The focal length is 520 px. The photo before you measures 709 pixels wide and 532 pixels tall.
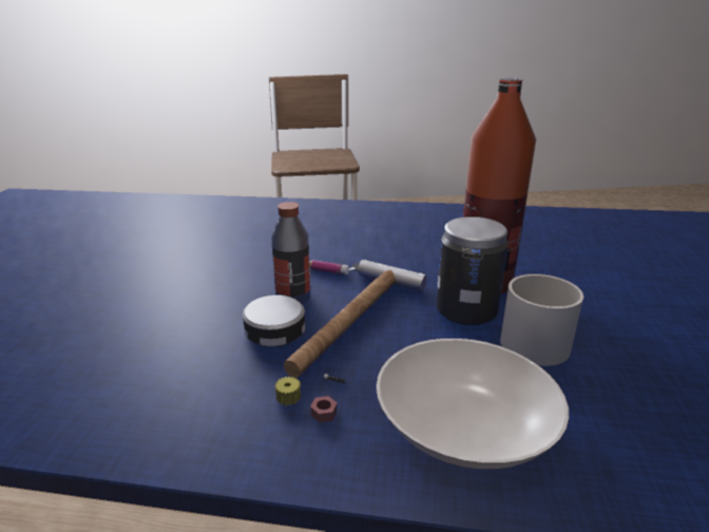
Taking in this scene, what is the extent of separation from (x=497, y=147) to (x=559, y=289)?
0.678 feet

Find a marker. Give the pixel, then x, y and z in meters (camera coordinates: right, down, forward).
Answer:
[329,267], at (-0.042, 0.003, 0.875)

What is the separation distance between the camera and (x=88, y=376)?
629mm

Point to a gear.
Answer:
[287, 391]

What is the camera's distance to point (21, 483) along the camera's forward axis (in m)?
0.507

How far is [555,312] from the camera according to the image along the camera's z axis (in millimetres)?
628

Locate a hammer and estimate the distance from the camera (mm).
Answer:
(352,311), 728 mm

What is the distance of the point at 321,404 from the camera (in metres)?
0.581

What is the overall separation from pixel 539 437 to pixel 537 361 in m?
0.151

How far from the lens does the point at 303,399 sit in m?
0.598

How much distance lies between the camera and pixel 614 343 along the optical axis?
0.707m

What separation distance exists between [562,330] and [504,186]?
8.56 inches

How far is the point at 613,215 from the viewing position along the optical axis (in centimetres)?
112.2

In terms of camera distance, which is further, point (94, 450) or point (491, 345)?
point (491, 345)

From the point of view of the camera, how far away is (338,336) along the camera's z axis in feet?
2.273

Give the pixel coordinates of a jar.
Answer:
[472,270]

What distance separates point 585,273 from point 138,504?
29.13 inches

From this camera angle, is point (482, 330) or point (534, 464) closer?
point (534, 464)

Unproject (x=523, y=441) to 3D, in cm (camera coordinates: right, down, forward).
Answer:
(16.9, 17.6, 53.4)

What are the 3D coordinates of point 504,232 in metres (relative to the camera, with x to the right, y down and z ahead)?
(0.197, -0.044, 0.701)

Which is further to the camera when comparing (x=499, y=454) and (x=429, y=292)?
(x=429, y=292)
